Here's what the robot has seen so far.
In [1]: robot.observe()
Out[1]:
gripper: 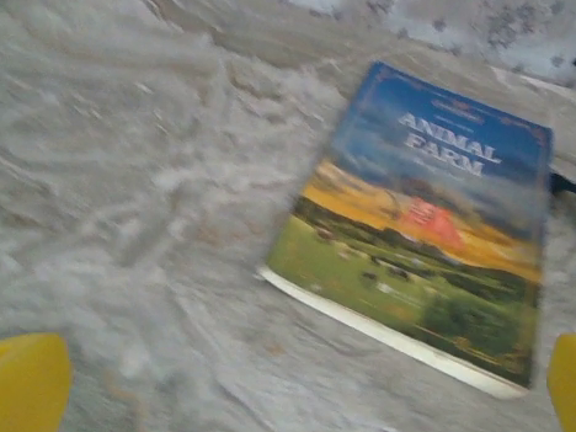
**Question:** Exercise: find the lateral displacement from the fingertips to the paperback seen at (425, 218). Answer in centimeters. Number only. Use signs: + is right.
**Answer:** 7.6

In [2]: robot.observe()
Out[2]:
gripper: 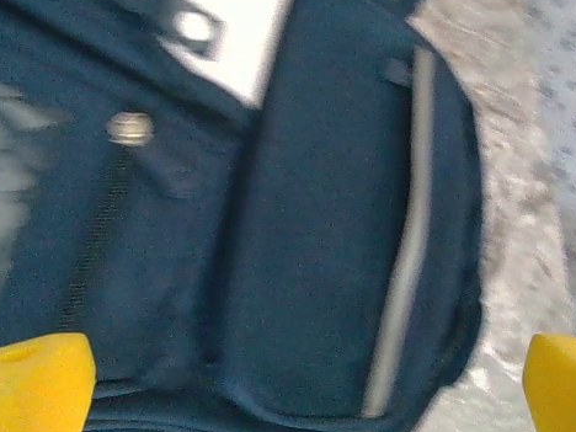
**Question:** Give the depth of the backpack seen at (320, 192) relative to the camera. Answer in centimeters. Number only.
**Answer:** 25.6

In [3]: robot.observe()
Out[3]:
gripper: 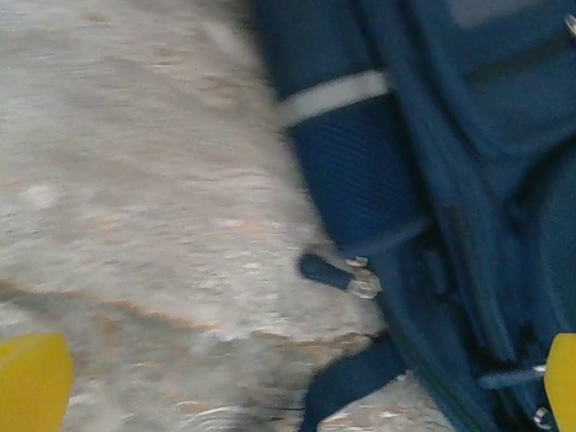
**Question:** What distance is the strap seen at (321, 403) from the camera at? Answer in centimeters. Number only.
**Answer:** 24.5

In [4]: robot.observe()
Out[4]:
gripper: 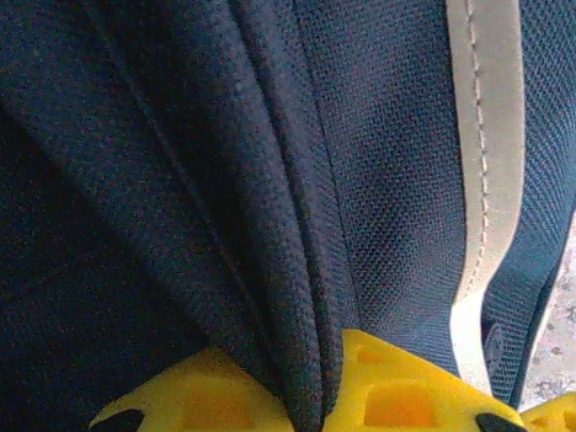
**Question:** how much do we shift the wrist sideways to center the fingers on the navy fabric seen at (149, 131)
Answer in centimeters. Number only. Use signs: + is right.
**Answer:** -2.1

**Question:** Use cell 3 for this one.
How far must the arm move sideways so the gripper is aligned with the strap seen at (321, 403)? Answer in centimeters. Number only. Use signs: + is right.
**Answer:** 1.1

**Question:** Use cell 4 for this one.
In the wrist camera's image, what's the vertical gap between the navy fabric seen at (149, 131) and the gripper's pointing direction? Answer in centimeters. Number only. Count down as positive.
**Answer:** -5.0

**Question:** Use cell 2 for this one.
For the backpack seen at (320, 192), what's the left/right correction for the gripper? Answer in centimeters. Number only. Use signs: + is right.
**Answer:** 1.0

